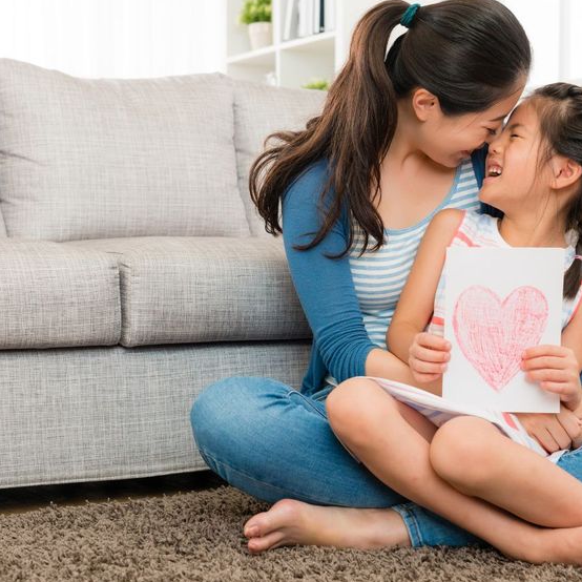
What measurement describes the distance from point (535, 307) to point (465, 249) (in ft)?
0.38

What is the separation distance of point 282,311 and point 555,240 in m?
0.51

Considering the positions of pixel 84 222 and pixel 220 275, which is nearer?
pixel 220 275

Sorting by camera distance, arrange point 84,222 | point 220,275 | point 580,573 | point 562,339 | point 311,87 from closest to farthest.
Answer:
point 580,573 → point 562,339 → point 220,275 → point 84,222 → point 311,87

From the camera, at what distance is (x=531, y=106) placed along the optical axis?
135 cm

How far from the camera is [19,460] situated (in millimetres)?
1512

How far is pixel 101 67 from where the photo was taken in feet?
13.5

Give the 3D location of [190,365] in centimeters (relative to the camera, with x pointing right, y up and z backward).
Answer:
(-17, -13, -164)

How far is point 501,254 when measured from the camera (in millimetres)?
1223

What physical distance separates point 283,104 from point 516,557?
151 cm

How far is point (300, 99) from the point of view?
2455 mm

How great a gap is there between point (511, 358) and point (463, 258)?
0.46 feet

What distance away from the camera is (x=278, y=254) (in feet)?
5.68

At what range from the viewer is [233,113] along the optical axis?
7.84ft

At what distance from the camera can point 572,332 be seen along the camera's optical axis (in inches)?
52.4

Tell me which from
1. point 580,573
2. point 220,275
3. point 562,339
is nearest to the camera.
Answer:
point 580,573

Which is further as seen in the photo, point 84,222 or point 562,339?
point 84,222

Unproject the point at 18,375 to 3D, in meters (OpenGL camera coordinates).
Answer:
(-0.43, -0.13, -1.52)

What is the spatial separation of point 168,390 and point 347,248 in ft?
1.46

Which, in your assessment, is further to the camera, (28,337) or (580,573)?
(28,337)

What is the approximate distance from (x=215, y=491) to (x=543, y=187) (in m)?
0.70

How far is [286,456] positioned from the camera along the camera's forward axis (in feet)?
4.07

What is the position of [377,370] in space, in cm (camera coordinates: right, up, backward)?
(12, -11, -129)
